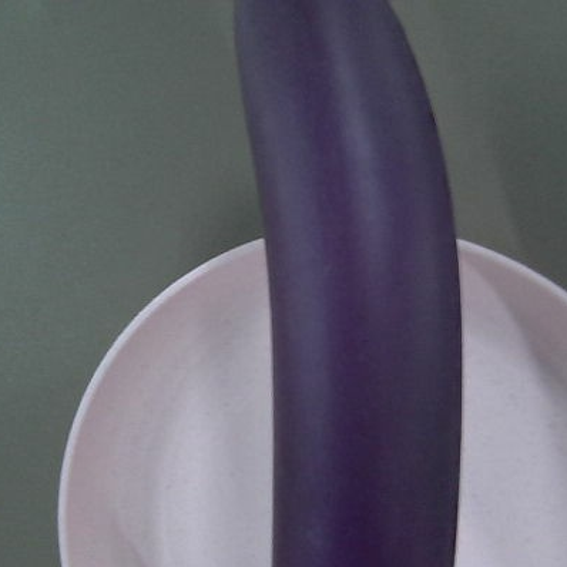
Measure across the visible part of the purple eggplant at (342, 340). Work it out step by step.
Physical size ~ 2.9 cm
Edge pixels: (273, 345), (460, 334)
Size in pixels = sqrt((460 - 273)**2 + (345 - 334)**2) = 187 px
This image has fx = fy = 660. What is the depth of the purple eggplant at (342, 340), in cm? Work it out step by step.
Depth = focal length * physical size / size in pixels = 660 * 2.9 / 187 = 10.2 cm
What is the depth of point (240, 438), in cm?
22.9
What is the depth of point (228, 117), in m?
0.235
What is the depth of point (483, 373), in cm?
21.5
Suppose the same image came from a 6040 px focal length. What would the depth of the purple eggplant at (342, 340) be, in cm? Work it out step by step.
Depth = focal length * physical size / size in pixels = 6040 * 2.9 / 187 = 93.7 cm
